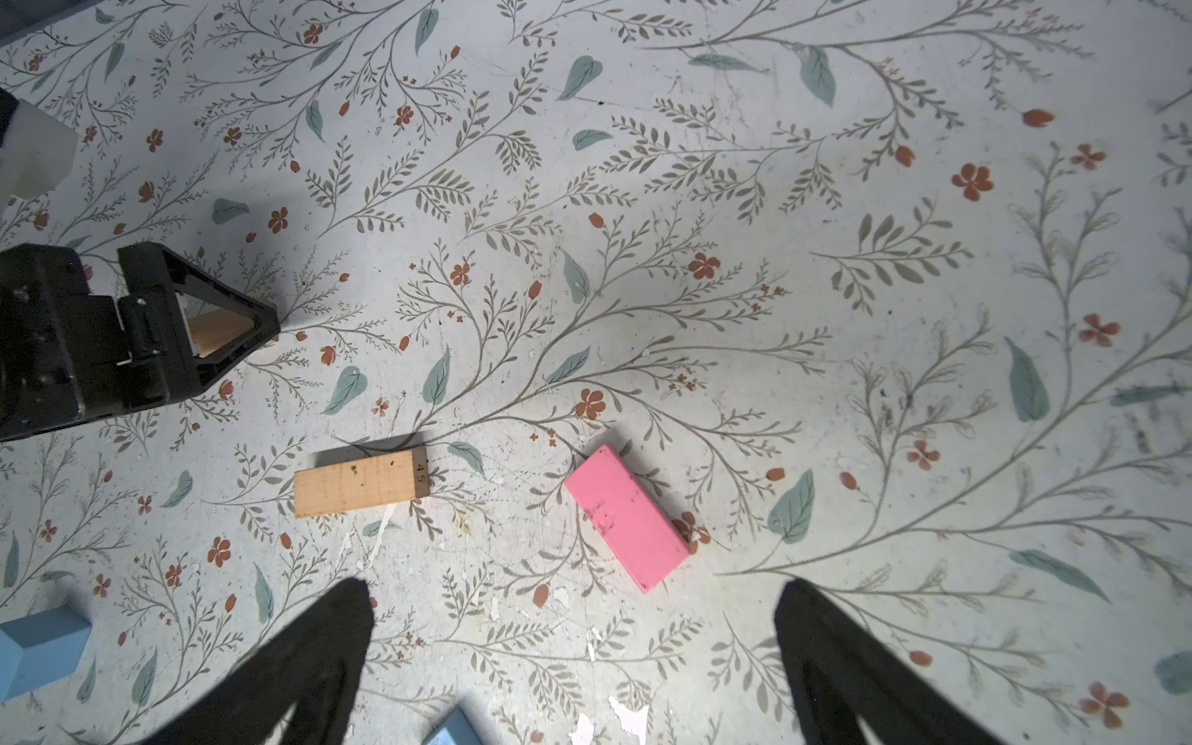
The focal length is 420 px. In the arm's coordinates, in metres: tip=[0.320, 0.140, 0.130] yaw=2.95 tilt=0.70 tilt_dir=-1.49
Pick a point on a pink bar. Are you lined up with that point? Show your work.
Pink bar: pixel (625, 516)
Spot straight below the gripper: (619, 524)
Offset right in the picture: about 0.003 m
Offset up in the picture: about 0.004 m
Picture right, in the arm's axes = (cos(yaw), sin(yaw)) = (cos(2.95), sin(2.95)) = (-0.982, 0.190)
Picture up, in the arm's axes = (-sin(yaw), cos(yaw)) = (-0.190, -0.982)
Move = offset right * picture right + offset up * picture up = 0.003 * (-0.982, 0.190) + 0.004 * (-0.190, -0.982) = (-0.004, -0.003) m
New position = tip + move = (0.320, 0.140) + (-0.004, -0.003) = (0.316, 0.137) m
Distance to move = sqrt((-0.004)^2 + (-0.003)^2) = 0.005 m
Lined up (within 0.02 m)? 0.005 < 0.02, so yes
